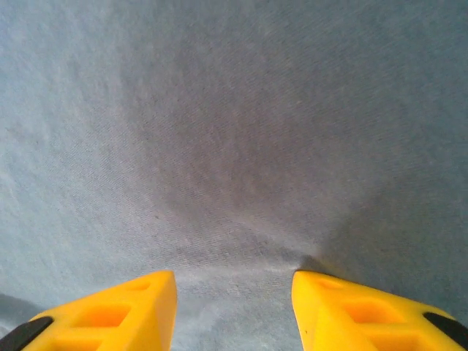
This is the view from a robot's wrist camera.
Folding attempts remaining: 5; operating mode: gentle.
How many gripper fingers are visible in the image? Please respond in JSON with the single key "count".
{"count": 2}

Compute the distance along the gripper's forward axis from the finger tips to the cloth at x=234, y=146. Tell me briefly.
Still 0.009 m.

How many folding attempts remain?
5 attempts

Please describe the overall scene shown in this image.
The image shows a greyish, fabric-like surface with soft creases and shadows. The fingers of a gripper, with dark parts near the lower corners, reach in from the bottom edge. No separate object is visible between or in front of them.

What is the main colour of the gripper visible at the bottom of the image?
The gripper is mainly yellow-orange.

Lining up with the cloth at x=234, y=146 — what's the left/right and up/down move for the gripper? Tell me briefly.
Approximately 0.000 m to the left and 0.044 m up.

